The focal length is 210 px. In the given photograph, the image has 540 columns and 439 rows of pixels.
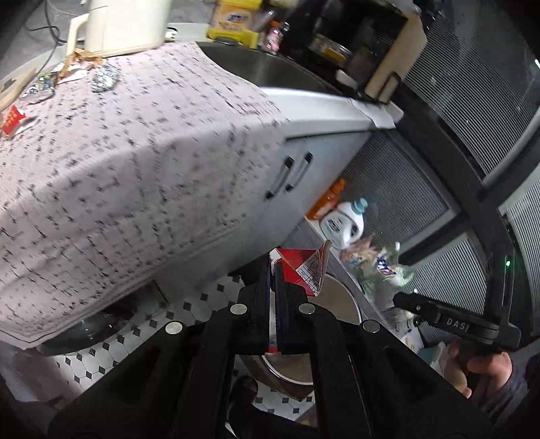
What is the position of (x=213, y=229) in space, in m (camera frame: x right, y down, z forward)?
(-0.104, 0.024, 0.378)

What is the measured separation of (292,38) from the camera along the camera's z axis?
49.2 centimetres

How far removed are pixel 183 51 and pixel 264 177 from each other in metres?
0.34

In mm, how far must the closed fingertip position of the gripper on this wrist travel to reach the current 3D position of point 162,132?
159

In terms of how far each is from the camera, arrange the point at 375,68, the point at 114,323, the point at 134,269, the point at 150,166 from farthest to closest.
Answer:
1. the point at 114,323
2. the point at 375,68
3. the point at 134,269
4. the point at 150,166

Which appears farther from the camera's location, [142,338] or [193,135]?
[142,338]

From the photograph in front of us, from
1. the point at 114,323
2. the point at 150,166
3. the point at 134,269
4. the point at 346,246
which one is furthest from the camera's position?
the point at 346,246

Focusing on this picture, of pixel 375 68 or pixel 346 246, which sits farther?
pixel 346 246

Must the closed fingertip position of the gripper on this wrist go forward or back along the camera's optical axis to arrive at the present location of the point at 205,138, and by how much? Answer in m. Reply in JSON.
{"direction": "forward", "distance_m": 0.066}

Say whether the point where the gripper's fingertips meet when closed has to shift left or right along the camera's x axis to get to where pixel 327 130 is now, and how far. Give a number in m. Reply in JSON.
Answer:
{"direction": "right", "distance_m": 0.107}

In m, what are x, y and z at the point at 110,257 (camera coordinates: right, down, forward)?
(-0.222, 0.058, 0.223)

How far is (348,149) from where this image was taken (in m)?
0.54

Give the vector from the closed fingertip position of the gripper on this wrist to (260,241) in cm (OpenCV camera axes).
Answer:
(-3.7, 6.1, 66.7)

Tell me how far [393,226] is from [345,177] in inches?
11.58

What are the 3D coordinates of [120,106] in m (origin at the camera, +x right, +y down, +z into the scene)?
(-0.173, -0.128, 0.170)

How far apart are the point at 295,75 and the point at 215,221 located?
494 millimetres

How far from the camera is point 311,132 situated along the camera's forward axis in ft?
1.07

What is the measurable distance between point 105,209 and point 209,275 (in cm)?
67.4

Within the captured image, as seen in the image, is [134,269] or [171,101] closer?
[171,101]

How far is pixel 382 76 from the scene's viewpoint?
0.39 meters

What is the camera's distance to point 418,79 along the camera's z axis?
46.2 cm

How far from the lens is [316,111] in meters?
0.32

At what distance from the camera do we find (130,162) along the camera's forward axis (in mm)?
154

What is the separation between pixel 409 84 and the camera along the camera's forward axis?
49.8 cm

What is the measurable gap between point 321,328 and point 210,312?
3.250ft

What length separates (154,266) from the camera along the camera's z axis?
1.069ft

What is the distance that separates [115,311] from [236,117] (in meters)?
0.63
